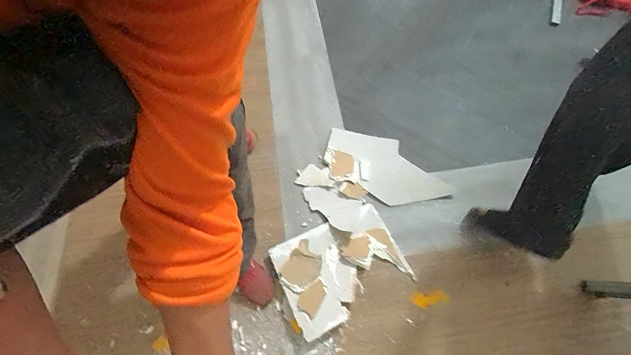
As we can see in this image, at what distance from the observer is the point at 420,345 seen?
0.966 m

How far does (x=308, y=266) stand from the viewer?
1029 millimetres

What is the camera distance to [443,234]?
3.654 ft

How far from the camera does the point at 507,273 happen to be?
3.425 feet

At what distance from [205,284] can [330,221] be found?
33.09 inches

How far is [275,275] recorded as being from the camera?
3.473 feet

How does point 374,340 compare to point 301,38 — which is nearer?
point 374,340

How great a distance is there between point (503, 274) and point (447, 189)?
344mm

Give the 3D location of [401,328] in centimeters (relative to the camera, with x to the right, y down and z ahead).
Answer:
(27.9, 48.8, 98.8)

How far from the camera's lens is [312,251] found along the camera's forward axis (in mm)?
1051

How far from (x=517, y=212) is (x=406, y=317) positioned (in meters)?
0.530

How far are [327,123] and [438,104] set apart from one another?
1.609ft

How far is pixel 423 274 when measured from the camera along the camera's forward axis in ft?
3.450

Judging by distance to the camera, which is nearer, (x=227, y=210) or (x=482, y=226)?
(x=227, y=210)

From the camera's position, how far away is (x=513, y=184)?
1164mm

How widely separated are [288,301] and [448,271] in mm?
556

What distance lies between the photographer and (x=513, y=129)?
4.317ft

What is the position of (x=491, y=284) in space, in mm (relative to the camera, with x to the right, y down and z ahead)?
(597, 365, 1040)

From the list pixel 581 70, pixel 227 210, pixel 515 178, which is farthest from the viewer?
pixel 515 178

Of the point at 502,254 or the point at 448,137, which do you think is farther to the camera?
the point at 448,137

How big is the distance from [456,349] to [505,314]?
0.209 meters

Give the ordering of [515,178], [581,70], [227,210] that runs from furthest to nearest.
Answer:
[515,178] → [581,70] → [227,210]

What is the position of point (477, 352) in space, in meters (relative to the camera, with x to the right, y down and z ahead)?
(0.508, 0.550, 0.959)
